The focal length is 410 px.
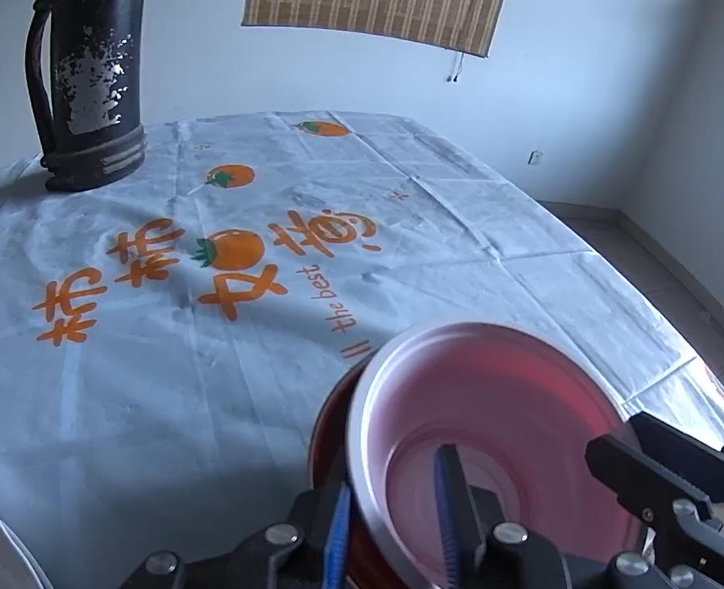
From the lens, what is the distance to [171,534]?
0.444 ft

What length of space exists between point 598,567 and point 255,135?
0.57m

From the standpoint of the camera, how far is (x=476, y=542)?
68 millimetres

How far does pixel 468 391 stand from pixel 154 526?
14.9 cm

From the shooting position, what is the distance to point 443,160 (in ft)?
1.79

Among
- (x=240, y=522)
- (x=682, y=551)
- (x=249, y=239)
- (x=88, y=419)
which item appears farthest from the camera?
(x=249, y=239)

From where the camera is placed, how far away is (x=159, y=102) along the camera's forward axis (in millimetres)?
1373

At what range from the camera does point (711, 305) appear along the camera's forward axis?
2.14m

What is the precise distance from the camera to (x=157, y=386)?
0.19 m

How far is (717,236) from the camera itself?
208.1 cm

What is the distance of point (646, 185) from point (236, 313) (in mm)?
3464

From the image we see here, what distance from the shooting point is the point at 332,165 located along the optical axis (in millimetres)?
455

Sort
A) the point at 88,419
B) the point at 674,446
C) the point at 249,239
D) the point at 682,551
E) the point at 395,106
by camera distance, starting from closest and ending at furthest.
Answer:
the point at 682,551
the point at 674,446
the point at 88,419
the point at 249,239
the point at 395,106

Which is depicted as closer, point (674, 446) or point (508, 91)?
point (674, 446)

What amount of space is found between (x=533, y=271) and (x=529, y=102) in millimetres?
2118

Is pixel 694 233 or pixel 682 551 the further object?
pixel 694 233

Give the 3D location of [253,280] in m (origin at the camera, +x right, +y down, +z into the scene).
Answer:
(-0.075, -0.011, 0.272)

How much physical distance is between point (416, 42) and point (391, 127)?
4.372 feet

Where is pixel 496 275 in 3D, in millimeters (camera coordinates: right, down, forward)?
(112, -18, 327)

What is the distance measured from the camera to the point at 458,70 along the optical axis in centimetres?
175.0

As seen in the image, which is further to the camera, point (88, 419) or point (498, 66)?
point (498, 66)

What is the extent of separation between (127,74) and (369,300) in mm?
363

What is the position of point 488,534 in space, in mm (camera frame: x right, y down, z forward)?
(26, 49, 70)
